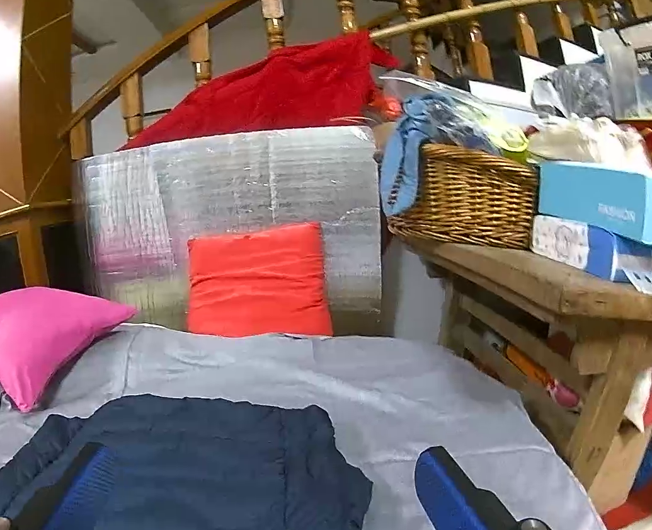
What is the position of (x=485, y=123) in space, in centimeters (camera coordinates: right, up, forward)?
(35.8, 32.2, 77.0)

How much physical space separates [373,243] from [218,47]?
11.487 feet

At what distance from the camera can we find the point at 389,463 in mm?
484

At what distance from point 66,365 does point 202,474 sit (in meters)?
0.56

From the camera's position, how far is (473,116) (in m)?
0.77

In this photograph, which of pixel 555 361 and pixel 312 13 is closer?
pixel 555 361

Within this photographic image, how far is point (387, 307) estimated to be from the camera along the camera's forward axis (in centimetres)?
129.7

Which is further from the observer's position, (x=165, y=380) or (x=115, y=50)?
(x=115, y=50)

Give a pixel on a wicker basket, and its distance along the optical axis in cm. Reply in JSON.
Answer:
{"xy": [463, 200], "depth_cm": 79.7}

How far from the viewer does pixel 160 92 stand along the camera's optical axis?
3.76 metres

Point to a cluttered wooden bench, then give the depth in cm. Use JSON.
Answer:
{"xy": [589, 295], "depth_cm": 44.7}

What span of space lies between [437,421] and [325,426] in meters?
0.21

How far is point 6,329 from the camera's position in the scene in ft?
1.94

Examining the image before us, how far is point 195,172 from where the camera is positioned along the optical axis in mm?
1138

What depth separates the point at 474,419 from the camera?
0.59 meters

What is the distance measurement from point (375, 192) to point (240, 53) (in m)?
3.33

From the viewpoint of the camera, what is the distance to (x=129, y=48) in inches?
129.79

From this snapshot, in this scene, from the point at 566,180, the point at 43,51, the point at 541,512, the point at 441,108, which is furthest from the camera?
the point at 43,51

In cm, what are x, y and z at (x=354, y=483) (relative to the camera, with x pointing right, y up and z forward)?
(4.1, -24.8, 39.7)
